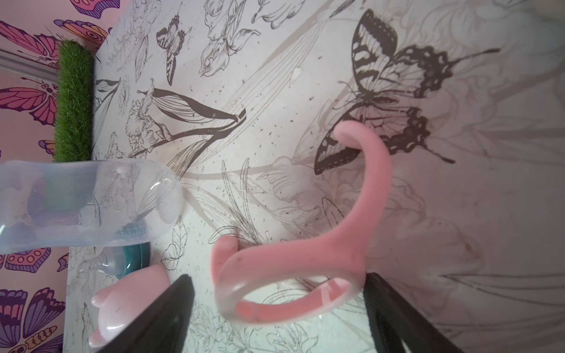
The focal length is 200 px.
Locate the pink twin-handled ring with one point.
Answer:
(306, 269)

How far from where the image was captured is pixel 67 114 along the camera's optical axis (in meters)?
0.419

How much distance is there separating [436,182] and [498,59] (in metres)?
0.052

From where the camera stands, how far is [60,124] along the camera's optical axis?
1.377ft

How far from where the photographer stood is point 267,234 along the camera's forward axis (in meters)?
0.146

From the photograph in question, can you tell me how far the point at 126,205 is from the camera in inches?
6.71

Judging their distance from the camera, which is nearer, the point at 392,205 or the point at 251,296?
the point at 392,205

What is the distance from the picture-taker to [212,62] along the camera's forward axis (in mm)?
199

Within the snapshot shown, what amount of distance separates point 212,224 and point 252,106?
4.14 inches

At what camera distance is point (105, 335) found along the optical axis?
0.194 metres

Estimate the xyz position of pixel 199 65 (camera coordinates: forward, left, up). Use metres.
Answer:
(0.212, 0.083, 0.108)

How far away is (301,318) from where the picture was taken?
11.4 cm

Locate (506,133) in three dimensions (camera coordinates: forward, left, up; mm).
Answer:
(79, -92, 15)

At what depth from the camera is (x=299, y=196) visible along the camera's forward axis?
13.3 cm

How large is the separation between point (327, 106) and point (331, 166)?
3.5 centimetres

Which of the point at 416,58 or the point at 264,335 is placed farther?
the point at 264,335

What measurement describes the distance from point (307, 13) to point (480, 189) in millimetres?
139

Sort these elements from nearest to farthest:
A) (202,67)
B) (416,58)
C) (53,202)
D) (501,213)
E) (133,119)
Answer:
(501,213) → (416,58) → (53,202) → (202,67) → (133,119)
